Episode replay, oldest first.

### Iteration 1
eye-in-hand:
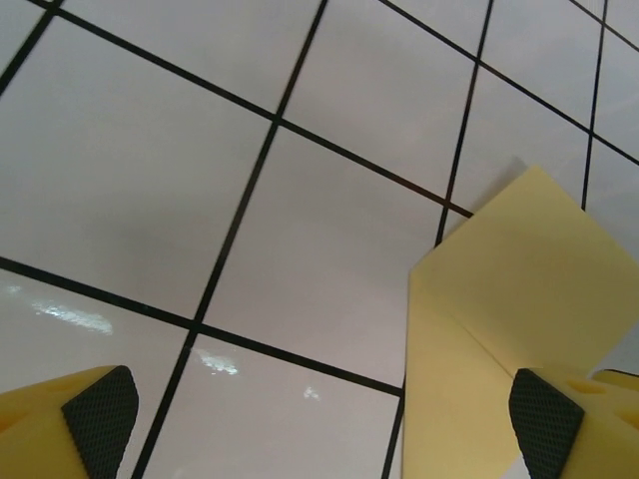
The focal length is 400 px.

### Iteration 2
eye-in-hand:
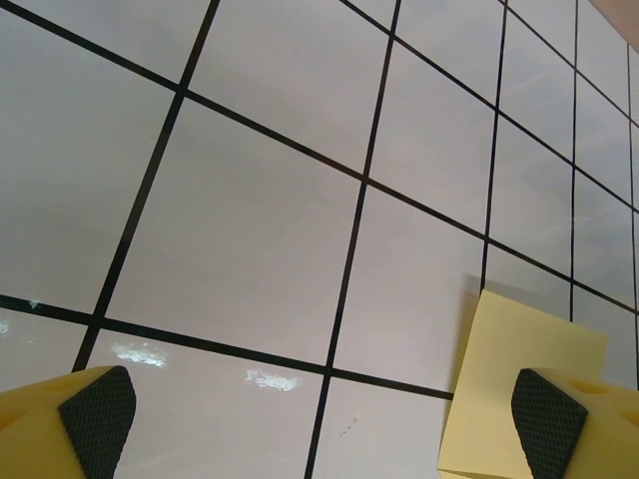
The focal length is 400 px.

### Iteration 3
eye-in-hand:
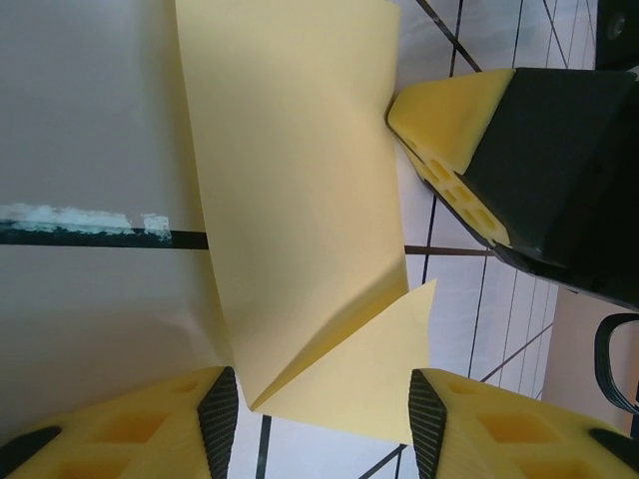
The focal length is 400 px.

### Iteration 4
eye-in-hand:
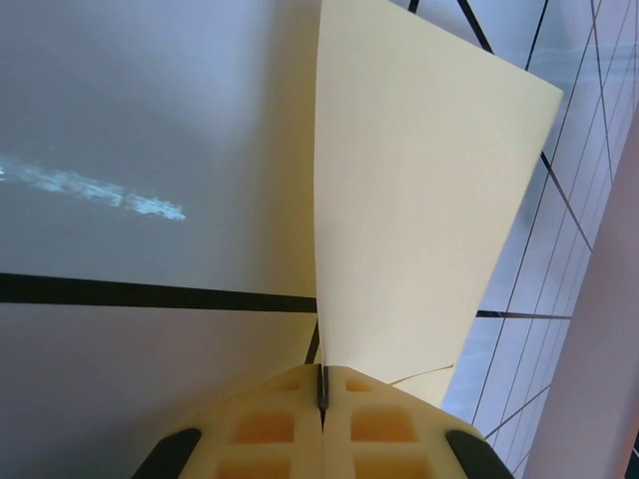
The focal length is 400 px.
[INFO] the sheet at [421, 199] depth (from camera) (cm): 10.3
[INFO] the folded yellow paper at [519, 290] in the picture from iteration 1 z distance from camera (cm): 22.0
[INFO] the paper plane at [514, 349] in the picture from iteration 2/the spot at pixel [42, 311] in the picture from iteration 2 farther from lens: paper plane at [514, 349] in the picture from iteration 2
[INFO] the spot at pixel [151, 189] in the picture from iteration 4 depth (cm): 6.3
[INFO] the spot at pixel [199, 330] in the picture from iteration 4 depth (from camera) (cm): 7.7
